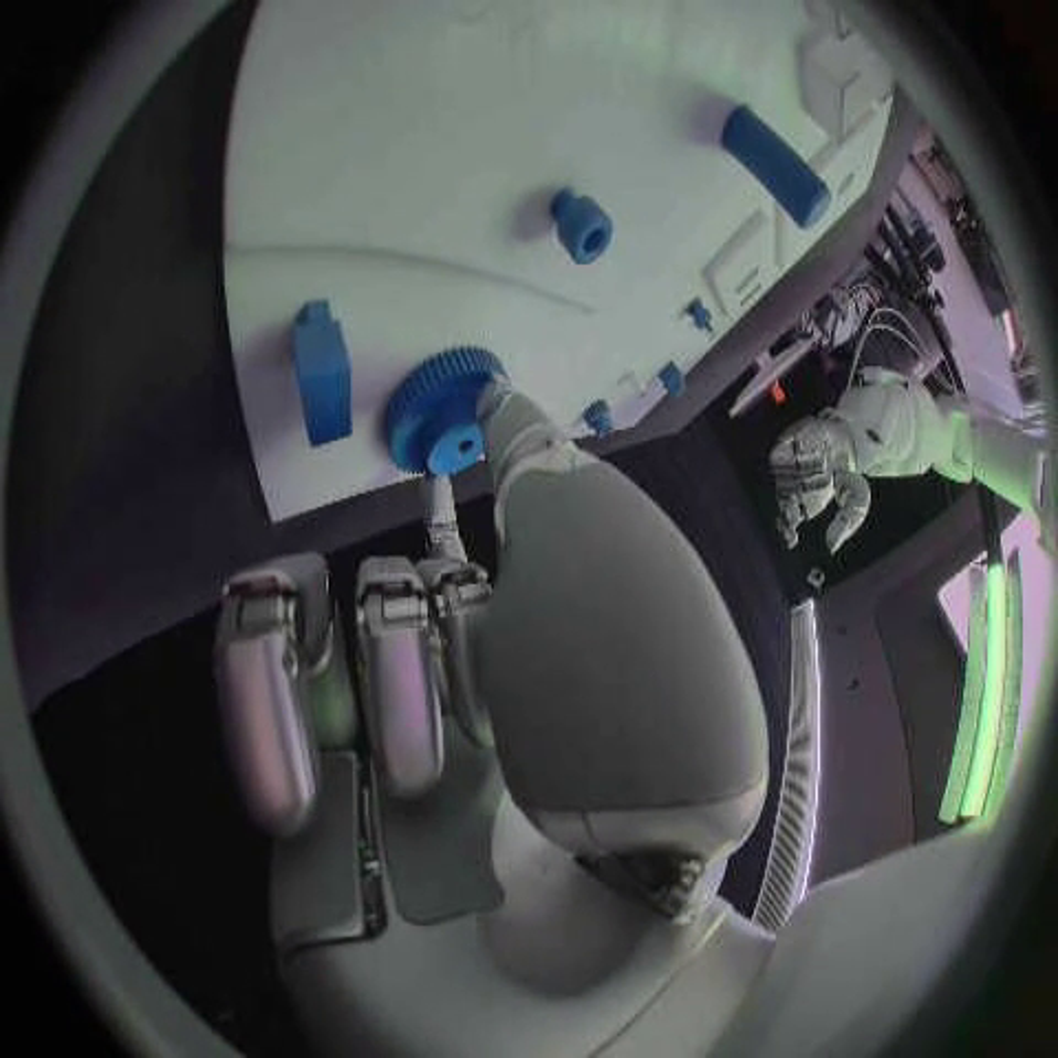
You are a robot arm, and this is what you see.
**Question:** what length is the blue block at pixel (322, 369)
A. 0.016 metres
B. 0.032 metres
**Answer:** B.

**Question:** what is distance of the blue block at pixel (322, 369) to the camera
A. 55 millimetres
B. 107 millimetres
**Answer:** A.

